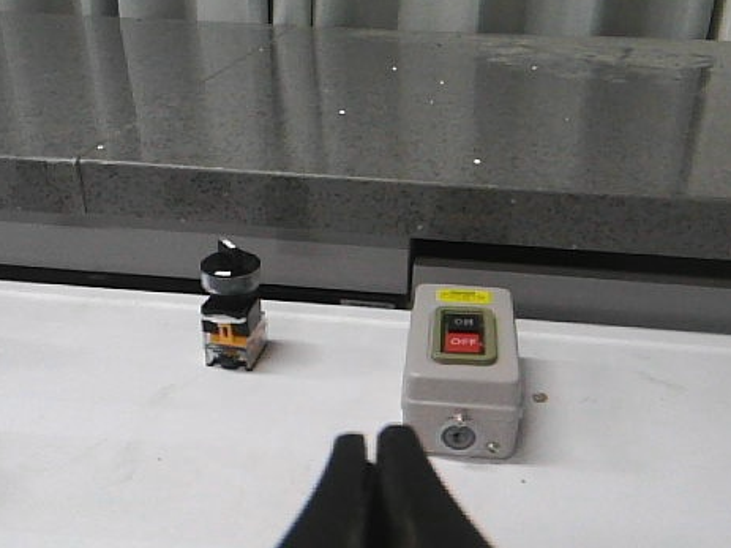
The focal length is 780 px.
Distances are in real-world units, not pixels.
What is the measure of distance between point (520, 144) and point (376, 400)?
0.775 feet

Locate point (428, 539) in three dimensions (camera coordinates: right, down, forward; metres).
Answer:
(0.007, 0.028, 0.082)

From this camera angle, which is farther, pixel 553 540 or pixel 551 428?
pixel 551 428

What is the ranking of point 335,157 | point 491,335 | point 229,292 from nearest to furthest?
point 491,335
point 229,292
point 335,157

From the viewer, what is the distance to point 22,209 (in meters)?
0.535

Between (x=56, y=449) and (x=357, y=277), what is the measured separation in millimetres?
225

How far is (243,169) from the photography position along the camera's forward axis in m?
0.507

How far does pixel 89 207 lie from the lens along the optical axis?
52.8 cm

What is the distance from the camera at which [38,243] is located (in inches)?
22.12

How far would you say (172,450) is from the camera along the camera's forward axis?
1.316 ft

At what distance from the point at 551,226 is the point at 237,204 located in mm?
203

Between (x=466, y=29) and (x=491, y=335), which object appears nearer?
(x=491, y=335)

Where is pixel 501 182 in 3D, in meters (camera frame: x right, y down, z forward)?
(0.086, -0.058, 0.494)

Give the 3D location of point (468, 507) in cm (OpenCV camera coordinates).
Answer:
(4.8, 11.0, 36.7)

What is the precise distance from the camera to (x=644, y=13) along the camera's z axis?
3.436 feet

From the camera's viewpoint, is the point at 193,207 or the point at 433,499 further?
the point at 193,207

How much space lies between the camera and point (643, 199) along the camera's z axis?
1.544ft

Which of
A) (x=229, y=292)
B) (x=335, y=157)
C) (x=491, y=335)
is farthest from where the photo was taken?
(x=335, y=157)

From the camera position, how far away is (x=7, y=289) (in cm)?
55.4

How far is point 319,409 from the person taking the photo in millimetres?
436

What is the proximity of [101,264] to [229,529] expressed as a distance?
0.275 m

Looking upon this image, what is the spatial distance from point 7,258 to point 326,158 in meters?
0.247

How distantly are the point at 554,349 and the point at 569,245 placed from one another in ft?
0.218
